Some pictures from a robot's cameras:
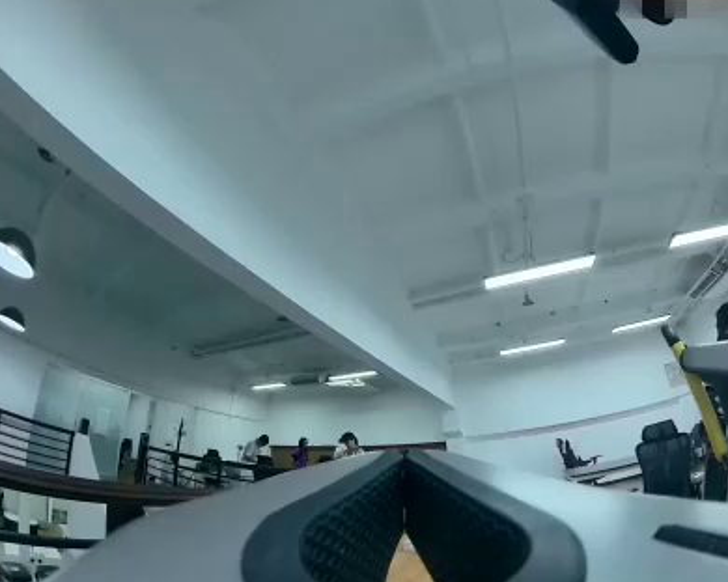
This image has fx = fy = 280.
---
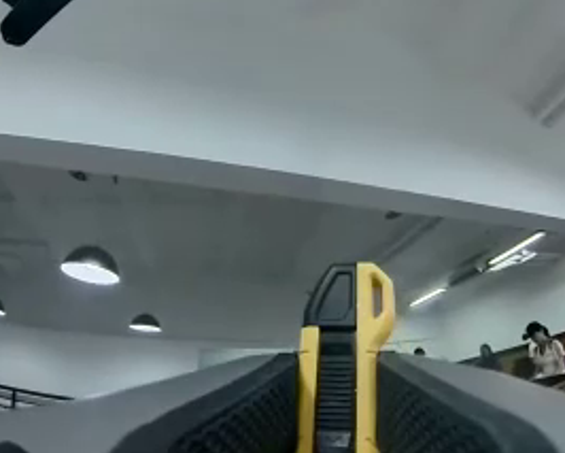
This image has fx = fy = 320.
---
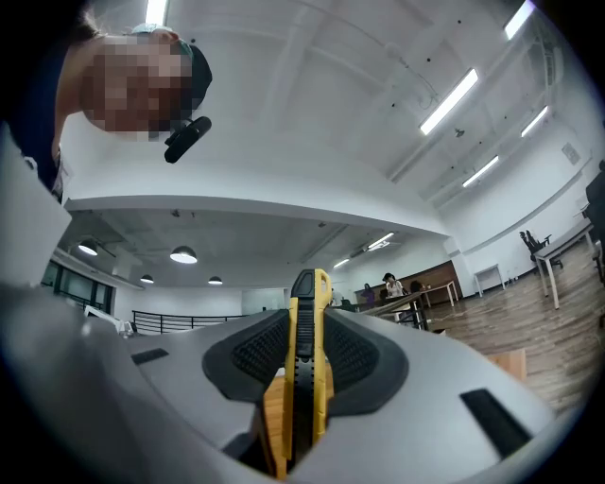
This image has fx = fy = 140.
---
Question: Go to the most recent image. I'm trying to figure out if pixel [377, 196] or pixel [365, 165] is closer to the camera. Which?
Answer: pixel [377, 196]

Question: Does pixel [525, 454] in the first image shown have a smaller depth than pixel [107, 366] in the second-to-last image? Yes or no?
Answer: yes

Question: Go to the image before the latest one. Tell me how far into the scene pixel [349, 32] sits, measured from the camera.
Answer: roughly 2.35 m

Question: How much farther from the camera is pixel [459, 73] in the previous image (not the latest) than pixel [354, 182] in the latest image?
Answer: 0.36 m

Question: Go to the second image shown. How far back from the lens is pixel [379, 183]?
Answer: roughly 1.64 m

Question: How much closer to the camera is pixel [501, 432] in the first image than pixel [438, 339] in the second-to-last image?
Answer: 2.28 m

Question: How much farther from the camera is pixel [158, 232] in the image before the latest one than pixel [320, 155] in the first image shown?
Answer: 2.58 m

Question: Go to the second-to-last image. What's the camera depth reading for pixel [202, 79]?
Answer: roughly 1.73 m

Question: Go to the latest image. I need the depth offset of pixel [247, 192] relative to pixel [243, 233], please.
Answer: roughly -3.32 m

